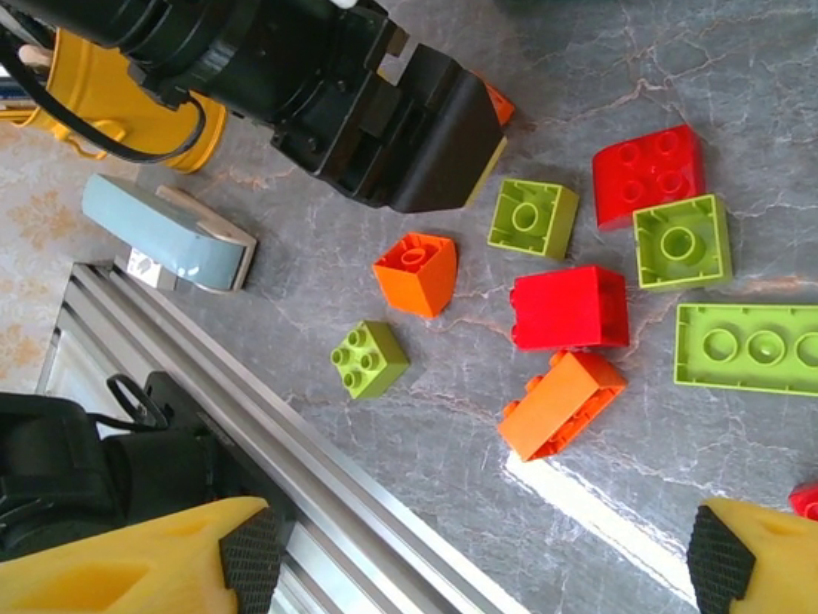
In a per-half count of items, which half's total, right or left, does the red lego @ (572, 309) add to? right
If tape were laid horizontally from the left edge of the picture, which would it reach using less tape, the red lego @ (572, 309) or the aluminium rail @ (298, 475)? the aluminium rail
Taking the top-left corner as the origin, which would have the maximum y pixel coordinate, the orange lego @ (563, 404) or the red lego @ (572, 309)? the orange lego
If the true camera distance of the red lego @ (572, 309) were mistakenly recorded as the distance of the aluminium rail @ (298, 475), would the recorded value for the aluminium rail @ (298, 475) be too low or too high? too low
Would pushing the orange lego @ (563, 404) to the right, as seen from the camera, move it toward the aluminium rail @ (298, 475)? no
If you set aside whichever of the red lego @ (572, 309) and the aluminium rail @ (298, 475) is farther from the camera, is the aluminium rail @ (298, 475) what remains? no
